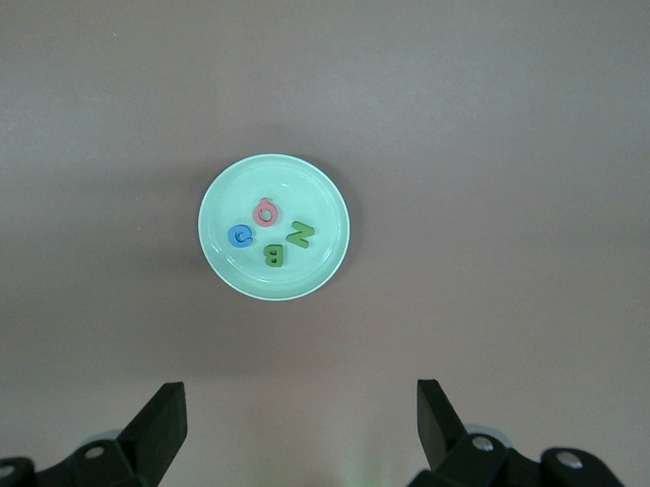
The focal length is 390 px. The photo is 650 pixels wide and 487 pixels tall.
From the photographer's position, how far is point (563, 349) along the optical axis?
60.0cm

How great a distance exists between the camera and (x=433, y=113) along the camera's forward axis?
0.503 meters

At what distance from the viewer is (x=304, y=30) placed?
1.556ft

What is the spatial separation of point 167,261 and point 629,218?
2.133 ft

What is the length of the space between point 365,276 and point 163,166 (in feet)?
1.022

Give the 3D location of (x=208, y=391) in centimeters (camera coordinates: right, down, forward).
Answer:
(-18.4, 22.7, 60.8)

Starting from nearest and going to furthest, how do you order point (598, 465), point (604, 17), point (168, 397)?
point (598, 465) < point (168, 397) < point (604, 17)

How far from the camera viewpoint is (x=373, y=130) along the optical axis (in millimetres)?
507

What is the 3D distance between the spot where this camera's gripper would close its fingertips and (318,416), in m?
0.507

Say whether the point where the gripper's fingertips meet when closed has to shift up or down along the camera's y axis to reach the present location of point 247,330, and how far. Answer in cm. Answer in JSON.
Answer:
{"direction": "down", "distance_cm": 6.6}

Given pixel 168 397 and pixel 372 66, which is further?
pixel 372 66

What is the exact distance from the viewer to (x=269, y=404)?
2.021 feet

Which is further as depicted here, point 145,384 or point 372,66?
point 145,384

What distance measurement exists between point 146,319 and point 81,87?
32.1cm

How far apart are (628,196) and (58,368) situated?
2.837 feet

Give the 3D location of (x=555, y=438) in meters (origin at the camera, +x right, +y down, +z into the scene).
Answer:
(0.377, 0.321, 0.645)

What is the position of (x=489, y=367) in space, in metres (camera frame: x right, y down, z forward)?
(0.251, 0.190, 0.606)

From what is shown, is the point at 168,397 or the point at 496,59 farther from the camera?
the point at 496,59

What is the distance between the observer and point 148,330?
578 mm

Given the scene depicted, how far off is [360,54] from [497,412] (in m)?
0.576

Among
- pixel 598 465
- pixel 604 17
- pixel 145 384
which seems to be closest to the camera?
pixel 598 465

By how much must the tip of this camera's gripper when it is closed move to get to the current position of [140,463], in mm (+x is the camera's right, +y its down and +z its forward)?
(-44, 4, -50)

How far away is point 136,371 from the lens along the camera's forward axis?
59.6cm

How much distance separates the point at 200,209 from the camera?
0.506 meters

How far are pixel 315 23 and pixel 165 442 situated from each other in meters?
0.481

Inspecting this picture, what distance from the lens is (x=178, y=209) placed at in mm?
531

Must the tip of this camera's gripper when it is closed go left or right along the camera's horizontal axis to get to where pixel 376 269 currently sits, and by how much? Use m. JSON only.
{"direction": "right", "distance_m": 0.080}
